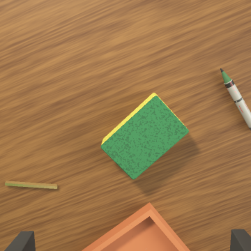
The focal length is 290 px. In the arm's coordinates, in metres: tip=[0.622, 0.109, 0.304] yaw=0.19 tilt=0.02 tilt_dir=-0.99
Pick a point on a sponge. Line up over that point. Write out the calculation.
Sponge: pixel (143, 137)
Where the gripper would land: (130, 134)
Error right in the picture: about 0.016 m
Error up in the picture: about -0.004 m
Picture right, in the arm's axes = (cos(yaw), sin(yaw)) = (cos(0.19), sin(0.19)) = (0.982, 0.189)
Picture up, in the arm's axes = (-sin(yaw), cos(yaw)) = (-0.189, 0.982)
Move = error right * picture right + error up * picture up = 0.016 * (0.982, 0.189) + (-0.004) * (-0.189, 0.982) = (0.016, -0.001) m
Target = tip + move = (0.622, 0.109) + (0.016, -0.001) = (0.638, 0.108) m
Distance to move = sqrt(0.016^2 + (-0.001)^2) = 0.016 m
Lined up to begin with (within 0.02 m)? 0.016 < 0.02, so yes
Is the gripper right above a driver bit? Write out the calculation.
Driver bit: pixel (30, 185)
Where the gripper would land: (130, 134)
Error right in the picture: about -0.129 m
Error up in the picture: about -0.075 m
Picture right, in the arm's axes = (cos(yaw), sin(yaw)) = (cos(0.19), sin(0.19)) = (0.982, 0.189)
Picture up, in the arm's axes = (-sin(yaw), cos(yaw)) = (-0.189, 0.982)
Move = error right * picture right + error up * picture up = -0.129 * (0.982, 0.189) + (-0.075) * (-0.189, 0.982) = (-0.113, -0.098) m
Target = tip + move = (0.622, 0.109) + (-0.113, -0.098) = (0.509, 0.011) m
Distance to move = sqrt((-0.113)^2 + (-0.098)^2) = 0.150 m
Lined up (within 0.02 m)? 0.150 >= 0.02, so no
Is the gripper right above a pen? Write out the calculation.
Pen: pixel (240, 102)
Where the gripper would land: (130, 134)
Error right in the picture: about 0.134 m
Error up in the picture: about 0.032 m
Picture right, in the arm's axes = (cos(yaw), sin(yaw)) = (cos(0.19), sin(0.19)) = (0.982, 0.189)
Picture up, in the arm's axes = (-sin(yaw), cos(yaw)) = (-0.189, 0.982)
Move = error right * picture right + error up * picture up = 0.134 * (0.982, 0.189) + 0.032 * (-0.189, 0.982) = (0.126, 0.057) m
Target = tip + move = (0.622, 0.109) + (0.126, 0.057) = (0.748, 0.166) m
Distance to move = sqrt(0.126^2 + 0.057^2) = 0.138 m
Lined up (within 0.02 m)? 0.138 >= 0.02, so no
